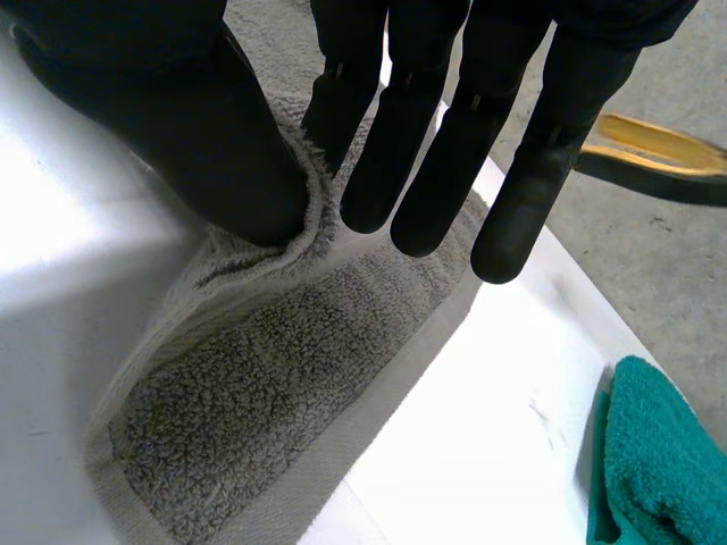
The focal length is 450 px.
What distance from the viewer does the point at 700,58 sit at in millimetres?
494

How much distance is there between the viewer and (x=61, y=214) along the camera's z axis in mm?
150

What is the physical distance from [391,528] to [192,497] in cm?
7.9

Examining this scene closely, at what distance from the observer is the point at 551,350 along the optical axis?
0.36m

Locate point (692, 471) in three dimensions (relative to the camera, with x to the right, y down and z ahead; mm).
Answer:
(181, 110, 241)

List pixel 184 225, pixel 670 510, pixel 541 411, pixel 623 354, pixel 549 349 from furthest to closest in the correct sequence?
pixel 623 354, pixel 549 349, pixel 541 411, pixel 670 510, pixel 184 225

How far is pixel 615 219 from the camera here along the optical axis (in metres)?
0.58

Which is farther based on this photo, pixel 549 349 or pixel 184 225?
pixel 549 349

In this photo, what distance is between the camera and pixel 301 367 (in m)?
0.17

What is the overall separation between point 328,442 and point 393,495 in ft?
0.12

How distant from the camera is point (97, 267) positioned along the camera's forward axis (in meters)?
0.15

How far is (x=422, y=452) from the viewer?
19.6cm

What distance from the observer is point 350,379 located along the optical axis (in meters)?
0.19

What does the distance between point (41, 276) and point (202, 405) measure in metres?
0.06

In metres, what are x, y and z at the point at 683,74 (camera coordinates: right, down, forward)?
(0.369, -0.222, 0.505)

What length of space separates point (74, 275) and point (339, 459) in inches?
4.31

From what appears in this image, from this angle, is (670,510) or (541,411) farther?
(541,411)

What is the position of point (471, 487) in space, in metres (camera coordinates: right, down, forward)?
(0.051, 0.100, 0.203)

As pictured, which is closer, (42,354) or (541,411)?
(42,354)

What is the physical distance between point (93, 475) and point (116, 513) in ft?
0.04

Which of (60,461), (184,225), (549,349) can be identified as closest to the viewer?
(60,461)

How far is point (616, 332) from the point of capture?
53.8 centimetres

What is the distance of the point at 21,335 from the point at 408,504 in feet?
0.47
